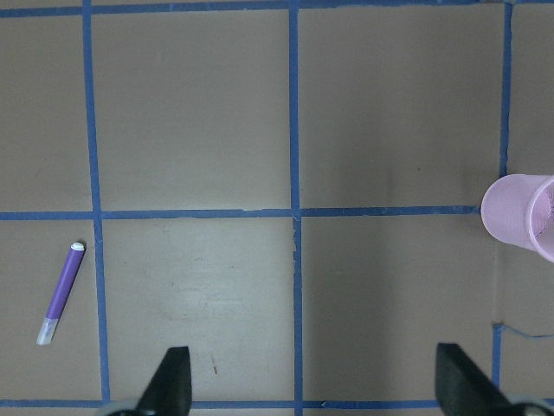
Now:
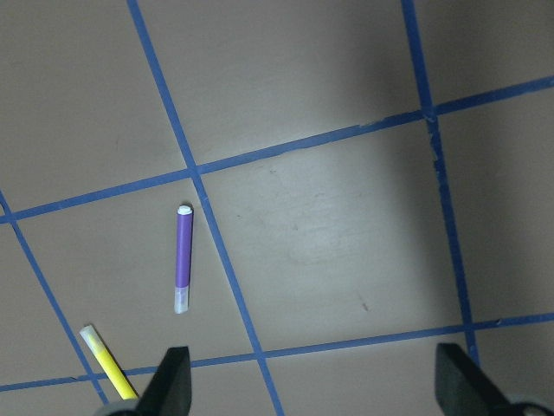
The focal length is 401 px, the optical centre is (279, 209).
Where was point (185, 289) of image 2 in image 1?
[54, 321]
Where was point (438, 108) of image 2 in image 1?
[303, 211]
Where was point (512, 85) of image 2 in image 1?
[355, 208]
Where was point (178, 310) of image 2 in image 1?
[40, 342]
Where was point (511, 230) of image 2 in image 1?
[343, 322]
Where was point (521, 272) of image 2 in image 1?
[347, 360]
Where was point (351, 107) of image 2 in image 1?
[239, 195]
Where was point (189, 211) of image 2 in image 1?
[81, 249]
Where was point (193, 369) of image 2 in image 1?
[35, 409]
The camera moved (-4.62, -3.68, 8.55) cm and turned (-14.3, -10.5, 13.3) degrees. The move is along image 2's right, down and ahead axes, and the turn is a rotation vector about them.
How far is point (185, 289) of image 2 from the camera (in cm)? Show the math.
Match in image 1: (54, 321)
Lens distortion: small
With the camera's turn undone = (54, 321) rotated by (14.3, 10.5, -13.3) degrees = (167, 249)
Disparity in y = 249 - 289 = -40 px
Pixels from centre = 249 - 209 = 40 px
Depth = (focal length * move down - pixels from centre * move ahead) / disparity = (401 * (-3.68) - 40 * 8.55) / (-40) = (-1475.68 - 342) / (-40) = -1817.68 / (-40) = 45.4 cm
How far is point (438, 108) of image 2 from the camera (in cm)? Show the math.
Match in image 1: (303, 211)
Lens distortion: small
With the camera's turn undone = (303, 211) rotated by (14.3, 10.5, -13.3) degrees = (368, 93)
Disparity in x = 368 - 438 = -70 px
Pixels from centre = 368 - 279 = 89 px
Depth = (focal length * move right - pixels from centre * move ahead) / disparity = (401 * (-4.62) - 89 * 8.55) / (-70) = (-1852.62 - 760.95) / (-70) = -2613.57 / (-70) = 37.3 cm
